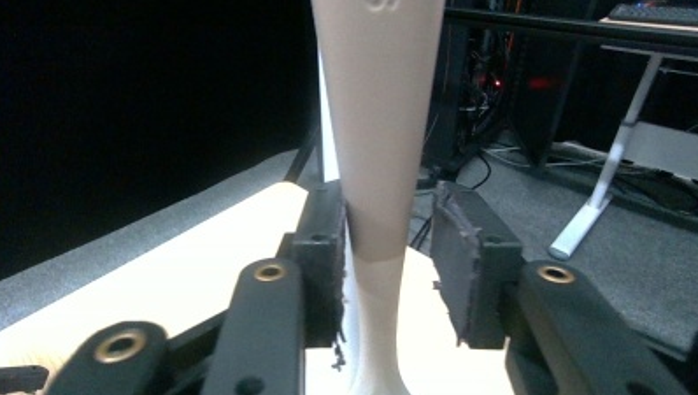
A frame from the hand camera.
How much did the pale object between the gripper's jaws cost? I can't tell its price from the photo.
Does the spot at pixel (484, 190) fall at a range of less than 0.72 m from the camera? no
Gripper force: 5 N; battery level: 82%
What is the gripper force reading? The gripper force reading is 5 N.
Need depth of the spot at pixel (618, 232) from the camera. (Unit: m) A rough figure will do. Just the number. 1.4
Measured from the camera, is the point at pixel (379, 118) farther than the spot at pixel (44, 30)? no
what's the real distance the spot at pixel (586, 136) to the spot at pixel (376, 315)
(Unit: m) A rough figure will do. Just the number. 2.1
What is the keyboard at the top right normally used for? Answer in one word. Typing
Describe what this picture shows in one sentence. A black robot gripper has its two jaws on either side of a tall, pale, smooth object above a light-coloured table, with a grey carpet, cables and a desk leg in the background.
